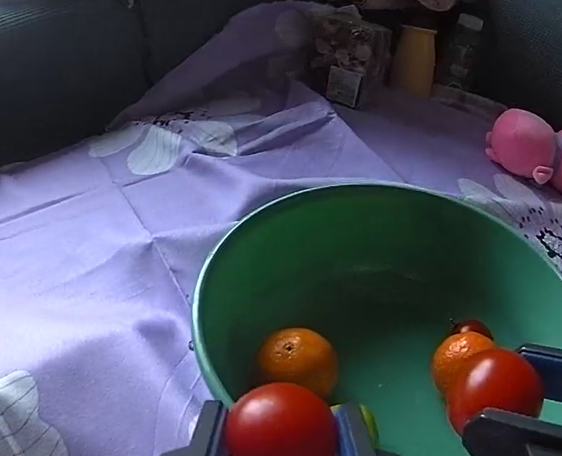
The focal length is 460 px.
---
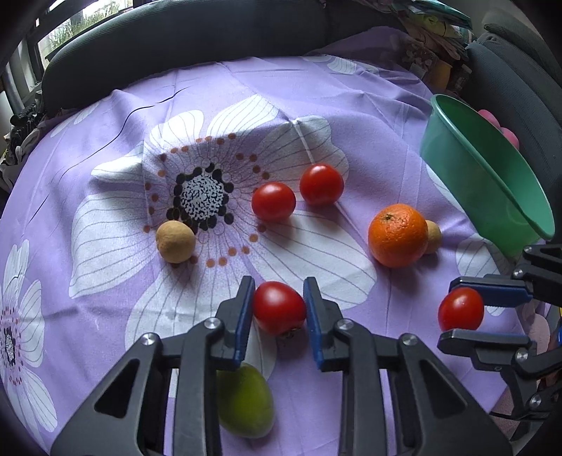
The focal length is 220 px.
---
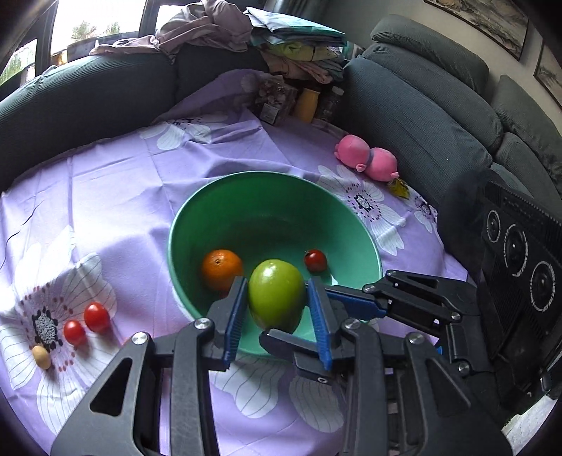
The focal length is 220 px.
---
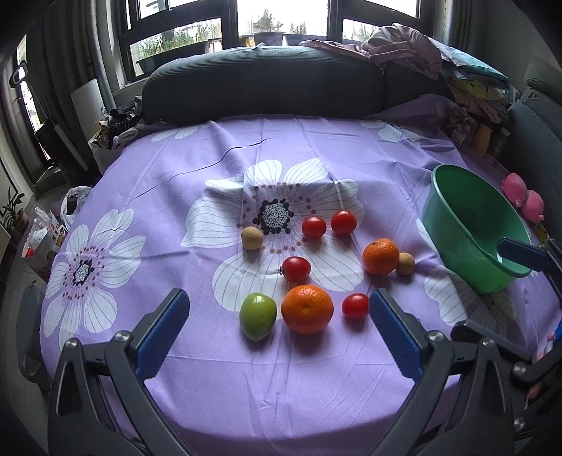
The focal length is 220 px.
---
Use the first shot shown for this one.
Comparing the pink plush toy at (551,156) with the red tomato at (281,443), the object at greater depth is the pink plush toy.
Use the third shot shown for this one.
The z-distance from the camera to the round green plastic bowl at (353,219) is 9.9in.
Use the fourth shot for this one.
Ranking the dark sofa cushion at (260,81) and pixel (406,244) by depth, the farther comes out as the dark sofa cushion at (260,81).
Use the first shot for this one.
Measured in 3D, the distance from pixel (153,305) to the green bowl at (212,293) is 3.7in.
